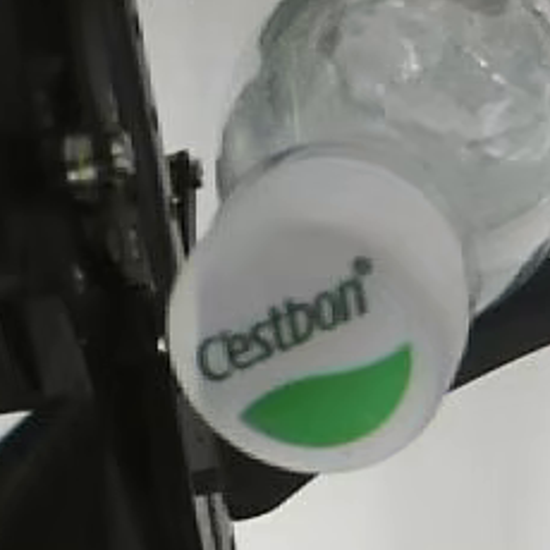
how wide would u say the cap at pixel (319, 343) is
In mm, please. Somewhere near 31 mm.
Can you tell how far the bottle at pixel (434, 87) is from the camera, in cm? It's 17.0 cm away.
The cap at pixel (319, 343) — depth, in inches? 4.8 in from the camera.
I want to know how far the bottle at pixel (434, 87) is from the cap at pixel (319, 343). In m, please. About 0.061 m, straight-line.
